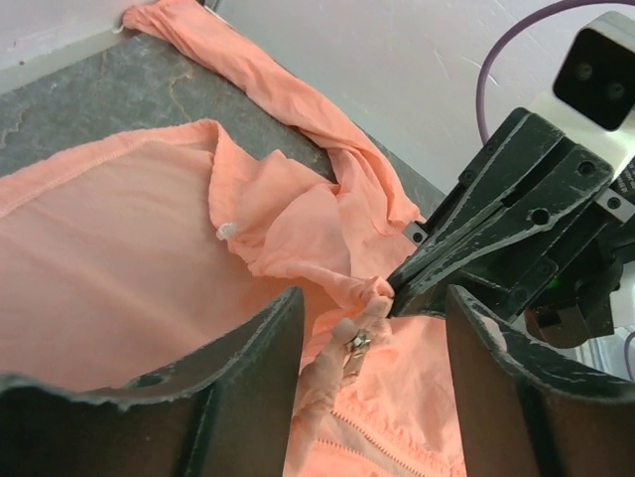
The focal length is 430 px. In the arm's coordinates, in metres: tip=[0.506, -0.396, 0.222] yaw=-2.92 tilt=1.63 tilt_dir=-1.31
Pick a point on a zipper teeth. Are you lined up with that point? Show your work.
Zipper teeth: at (364, 434)
Where the gripper would land if it went straight down: (351, 313)
Gap right in the image: about 0.122 m
Gap up in the image: about 0.034 m, ignoring height (the point only appears below the landing spot because of the viewpoint)
Image right, in the arm's axes = (cos(yaw), sin(yaw)) = (cos(-2.92), sin(-2.92)) = (-0.976, -0.220)
Image up, in the arm's axes = (-sin(yaw), cos(yaw)) = (0.220, -0.976)
Move = gap right * image right + gap up * image up = 0.122 * (-0.976, -0.220) + 0.034 * (0.220, -0.976) = (-0.112, -0.060) m
Goal = tip + move = (0.506, -0.396) + (-0.112, -0.060) = (0.394, -0.456) m
Length of the move = sqrt((-0.112)^2 + (-0.060)^2) = 0.127 m
Lined up (within 0.02 m)? 0.127 >= 0.02, so no
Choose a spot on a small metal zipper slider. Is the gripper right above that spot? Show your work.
Small metal zipper slider: at (358, 345)
Where the gripper would land if it went straight down: (351, 313)
Gap right in the image: about 0.004 m
Gap up in the image: about -0.011 m
Image right, in the arm's axes = (cos(yaw), sin(yaw)) = (cos(-2.92), sin(-2.92)) = (-0.976, -0.220)
Image up, in the arm's axes = (-sin(yaw), cos(yaw)) = (0.220, -0.976)
Move = gap right * image right + gap up * image up = 0.004 * (-0.976, -0.220) + (-0.011) * (0.220, -0.976) = (-0.006, 0.010) m
Goal = tip + move = (0.506, -0.396) + (-0.006, 0.010) = (0.500, -0.386) m
Length of the move = sqrt((-0.006)^2 + 0.010^2) = 0.012 m
Lined up (within 0.02 m)? 0.012 < 0.02, so yes
